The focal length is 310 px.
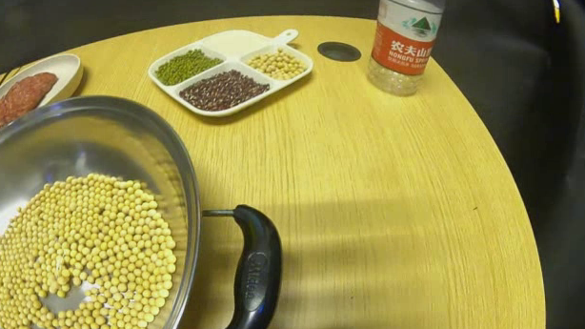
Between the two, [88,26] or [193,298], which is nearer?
[193,298]

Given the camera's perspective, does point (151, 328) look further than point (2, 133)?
No

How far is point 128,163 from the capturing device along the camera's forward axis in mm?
208

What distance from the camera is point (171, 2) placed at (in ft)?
1.43

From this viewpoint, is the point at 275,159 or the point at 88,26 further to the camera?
the point at 88,26

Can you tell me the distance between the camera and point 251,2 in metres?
0.46

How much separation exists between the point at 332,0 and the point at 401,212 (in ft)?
1.41

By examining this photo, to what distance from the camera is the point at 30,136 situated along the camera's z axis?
192mm

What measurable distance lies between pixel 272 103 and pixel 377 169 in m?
0.12

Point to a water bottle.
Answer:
(406, 16)

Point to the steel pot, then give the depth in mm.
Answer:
(50, 249), 170 mm

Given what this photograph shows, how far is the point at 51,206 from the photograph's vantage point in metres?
0.19

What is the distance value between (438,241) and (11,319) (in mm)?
335

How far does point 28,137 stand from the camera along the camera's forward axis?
191 mm

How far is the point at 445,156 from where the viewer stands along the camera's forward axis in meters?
0.26

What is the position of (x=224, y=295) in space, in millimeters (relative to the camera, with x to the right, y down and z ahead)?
(-40, 93, 172)

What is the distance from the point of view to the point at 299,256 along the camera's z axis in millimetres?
193

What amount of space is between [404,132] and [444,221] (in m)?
0.10

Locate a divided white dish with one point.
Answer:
(230,71)

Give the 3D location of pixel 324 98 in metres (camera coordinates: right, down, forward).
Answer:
(0.035, -0.076, 0.306)
